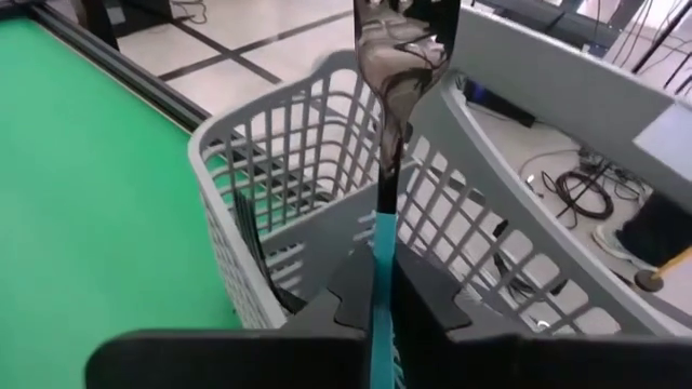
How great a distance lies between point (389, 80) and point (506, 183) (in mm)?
61

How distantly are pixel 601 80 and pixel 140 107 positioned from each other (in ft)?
1.29

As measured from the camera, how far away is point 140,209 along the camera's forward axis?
276mm

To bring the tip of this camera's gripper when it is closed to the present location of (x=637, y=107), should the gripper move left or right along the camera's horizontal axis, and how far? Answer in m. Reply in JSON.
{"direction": "right", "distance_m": 0.061}

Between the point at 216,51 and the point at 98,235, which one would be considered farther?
the point at 216,51

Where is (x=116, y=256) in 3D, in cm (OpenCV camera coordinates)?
(-16.5, 4.3, 24.6)

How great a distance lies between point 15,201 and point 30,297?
90 mm

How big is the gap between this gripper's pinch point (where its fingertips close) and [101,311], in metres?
0.21

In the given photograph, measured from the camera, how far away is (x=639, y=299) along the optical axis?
10.2cm

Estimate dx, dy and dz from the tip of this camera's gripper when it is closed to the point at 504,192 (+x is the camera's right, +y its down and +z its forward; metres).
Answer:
(0.045, -0.020, 0.015)

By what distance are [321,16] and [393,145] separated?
8.939 ft

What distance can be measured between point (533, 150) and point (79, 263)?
213.1cm

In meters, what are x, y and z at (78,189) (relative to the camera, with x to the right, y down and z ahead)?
(-0.218, -0.005, 0.279)

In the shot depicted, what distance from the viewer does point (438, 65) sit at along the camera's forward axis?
88mm

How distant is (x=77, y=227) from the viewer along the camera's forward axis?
0.842 ft

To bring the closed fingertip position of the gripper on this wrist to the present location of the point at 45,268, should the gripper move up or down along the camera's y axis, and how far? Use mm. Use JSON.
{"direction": "down", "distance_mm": 30}

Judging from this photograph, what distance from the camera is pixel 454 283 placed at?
0.08m

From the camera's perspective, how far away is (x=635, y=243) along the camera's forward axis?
1473 mm

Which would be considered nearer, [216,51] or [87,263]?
[87,263]

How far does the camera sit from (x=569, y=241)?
111mm

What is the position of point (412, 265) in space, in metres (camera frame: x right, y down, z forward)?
(0.016, 0.017, 0.086)

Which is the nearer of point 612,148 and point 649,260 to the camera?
point 612,148

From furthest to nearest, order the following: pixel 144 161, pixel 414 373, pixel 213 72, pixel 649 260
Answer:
pixel 213 72 → pixel 649 260 → pixel 144 161 → pixel 414 373

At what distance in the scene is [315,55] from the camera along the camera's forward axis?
208.9cm

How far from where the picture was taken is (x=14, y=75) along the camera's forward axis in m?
0.36

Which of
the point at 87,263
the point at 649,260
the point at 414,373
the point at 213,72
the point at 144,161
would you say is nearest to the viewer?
the point at 414,373

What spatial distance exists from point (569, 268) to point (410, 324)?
6.6 cm
